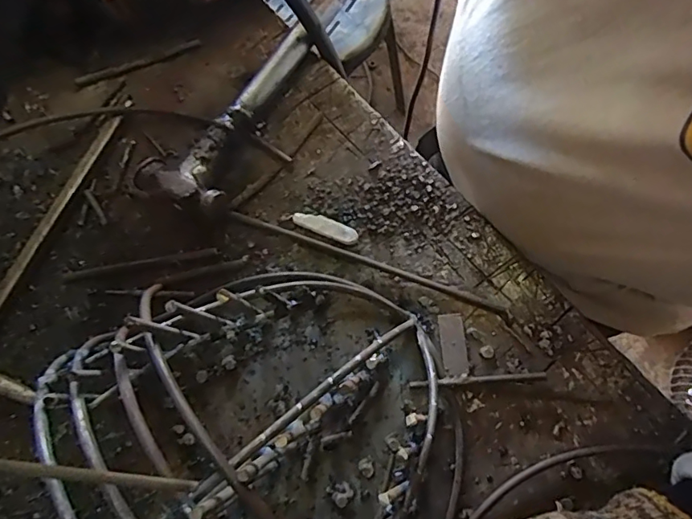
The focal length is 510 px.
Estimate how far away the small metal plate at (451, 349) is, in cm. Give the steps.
Opposite edges: (449, 314), (457, 377)
Actual size ≈ 4.2 cm
Size in pixels = sqrt((457 - 449)^2 + (377 - 314)^2) = 64 px
Distance = focal length * actual size / size in pixels = 510 * 4.2 / 64 = 33.5 cm
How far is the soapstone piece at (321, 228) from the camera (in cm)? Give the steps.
Opposite edges: (292, 214), (358, 239)
Actual size ≈ 5.0 cm
Size in pixels = sqrt((358 - 292)^2 + (239 - 214)^2) = 71 px
Distance = focal length * actual size / size in pixels = 510 * 5.0 / 71 = 35.9 cm
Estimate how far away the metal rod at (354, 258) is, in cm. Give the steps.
Opposite edges: (229, 213), (508, 312)
Actual size ≈ 20.7 cm
Size in pixels = sqrt((508 - 229)^2 + (312 - 213)^2) = 296 px
Distance = focal length * actual size / size in pixels = 510 * 20.7 / 296 = 35.7 cm
